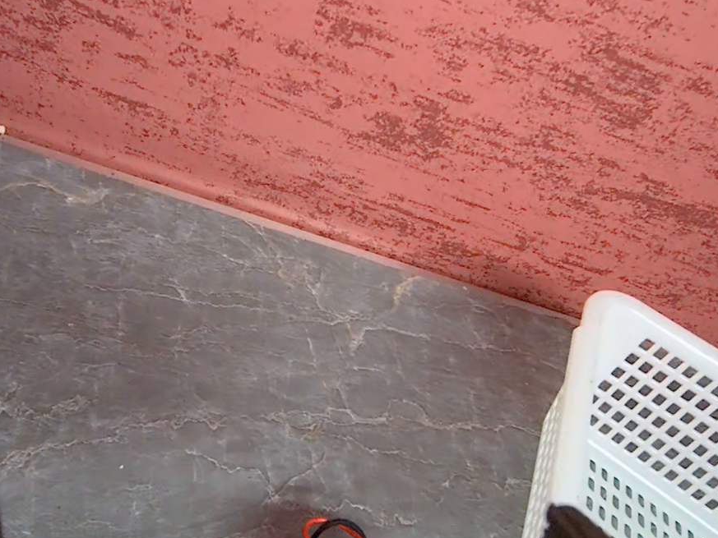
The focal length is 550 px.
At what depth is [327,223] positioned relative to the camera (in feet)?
1.697

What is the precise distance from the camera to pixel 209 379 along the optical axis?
365mm

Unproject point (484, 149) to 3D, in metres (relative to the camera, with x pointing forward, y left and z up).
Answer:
(0.462, -0.097, 0.092)

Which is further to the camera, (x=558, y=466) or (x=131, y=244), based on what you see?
(x=131, y=244)

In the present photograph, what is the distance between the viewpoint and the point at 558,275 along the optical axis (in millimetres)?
568

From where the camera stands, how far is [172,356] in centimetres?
36.2

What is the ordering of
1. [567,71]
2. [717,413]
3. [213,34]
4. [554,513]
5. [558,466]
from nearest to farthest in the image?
[554,513] → [558,466] → [213,34] → [567,71] → [717,413]

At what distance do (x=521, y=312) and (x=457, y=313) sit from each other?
2.83 inches

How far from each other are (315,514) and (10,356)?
0.673 ft

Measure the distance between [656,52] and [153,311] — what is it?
385 millimetres

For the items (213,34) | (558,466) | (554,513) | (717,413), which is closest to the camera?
(554,513)

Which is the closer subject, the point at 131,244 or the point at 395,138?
the point at 131,244

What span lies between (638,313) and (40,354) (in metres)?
0.400

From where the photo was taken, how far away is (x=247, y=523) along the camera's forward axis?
32.2 cm

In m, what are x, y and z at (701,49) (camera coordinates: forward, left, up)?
(0.407, -0.226, 0.141)

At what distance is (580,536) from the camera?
9.4 cm

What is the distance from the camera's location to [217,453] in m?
0.337

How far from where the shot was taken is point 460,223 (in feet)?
1.705

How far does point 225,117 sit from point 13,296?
0.203 metres

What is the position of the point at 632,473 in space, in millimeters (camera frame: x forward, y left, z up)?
(467, -197, -140)

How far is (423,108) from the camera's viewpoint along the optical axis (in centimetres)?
43.3

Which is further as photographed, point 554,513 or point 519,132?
point 519,132

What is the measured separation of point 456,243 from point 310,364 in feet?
0.655
